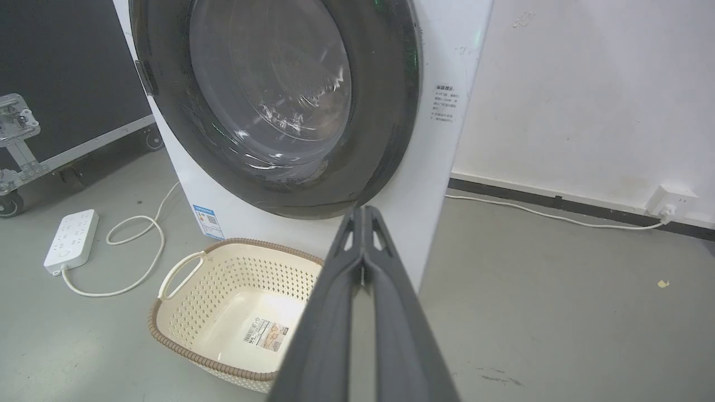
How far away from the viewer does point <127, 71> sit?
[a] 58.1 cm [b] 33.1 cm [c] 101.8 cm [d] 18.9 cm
c
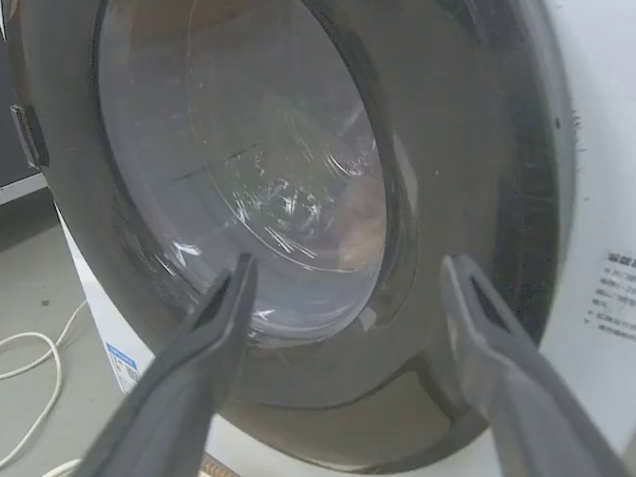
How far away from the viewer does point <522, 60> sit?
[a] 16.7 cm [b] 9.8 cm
a
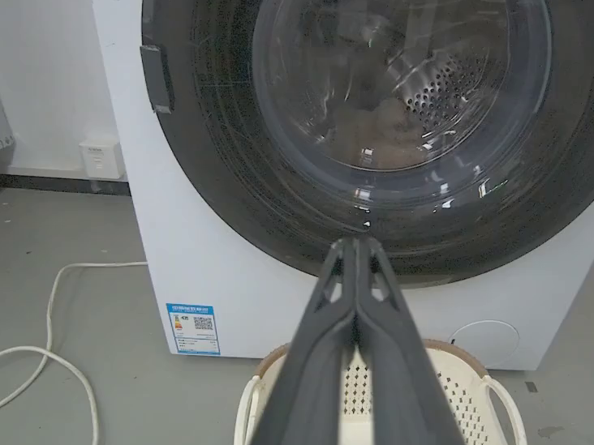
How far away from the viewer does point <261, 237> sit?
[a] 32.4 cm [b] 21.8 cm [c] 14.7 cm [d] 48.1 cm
d
